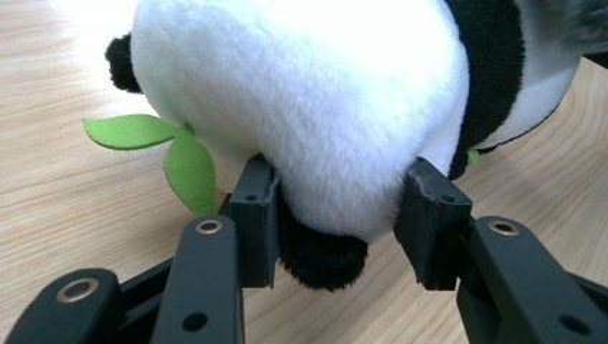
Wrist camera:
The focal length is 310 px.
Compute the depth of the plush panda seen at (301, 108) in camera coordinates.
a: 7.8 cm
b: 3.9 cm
a
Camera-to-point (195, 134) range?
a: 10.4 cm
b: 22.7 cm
a
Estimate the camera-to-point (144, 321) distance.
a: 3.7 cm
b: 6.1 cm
b
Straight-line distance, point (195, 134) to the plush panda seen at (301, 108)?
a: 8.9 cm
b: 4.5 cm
b
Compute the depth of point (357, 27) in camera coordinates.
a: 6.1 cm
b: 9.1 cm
b
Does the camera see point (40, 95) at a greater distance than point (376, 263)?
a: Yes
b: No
a
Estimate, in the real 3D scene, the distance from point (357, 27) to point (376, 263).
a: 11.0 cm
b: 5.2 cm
a
